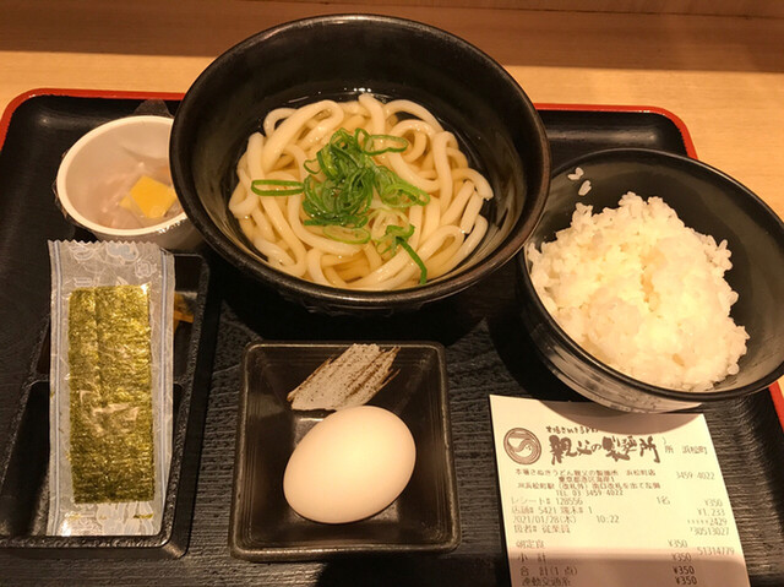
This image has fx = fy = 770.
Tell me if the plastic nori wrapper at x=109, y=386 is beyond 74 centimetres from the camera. nope
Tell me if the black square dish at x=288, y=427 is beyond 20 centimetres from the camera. yep
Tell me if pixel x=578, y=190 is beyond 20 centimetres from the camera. yep
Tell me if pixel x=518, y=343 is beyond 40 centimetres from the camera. nope
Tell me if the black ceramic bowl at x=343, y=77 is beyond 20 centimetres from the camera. yep
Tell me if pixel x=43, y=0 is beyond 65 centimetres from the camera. nope
